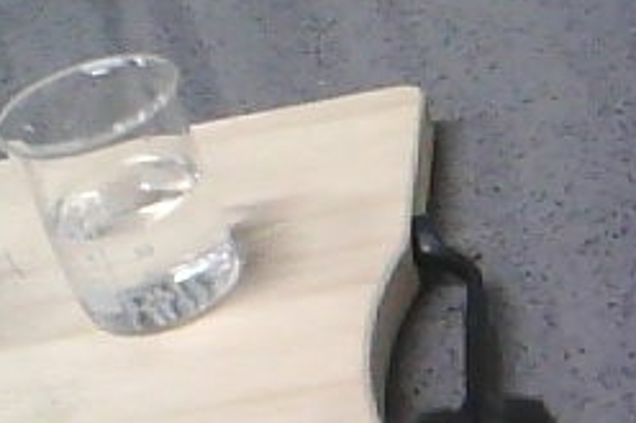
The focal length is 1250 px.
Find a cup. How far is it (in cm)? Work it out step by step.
Pixel: (150, 234)
Edges: (69, 67), (157, 330)
Apparent span = √((157 − 69)² + (330 − 67)²) = 277 px
Real span ≈ 7.7 cm
Depth = focal length × real span ÷ apparent span = 1250 × 7.7 ÷ 277 = 34.7 cm
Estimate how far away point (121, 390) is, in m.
0.32
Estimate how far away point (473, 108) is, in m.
0.46
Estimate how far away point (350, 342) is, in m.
0.32
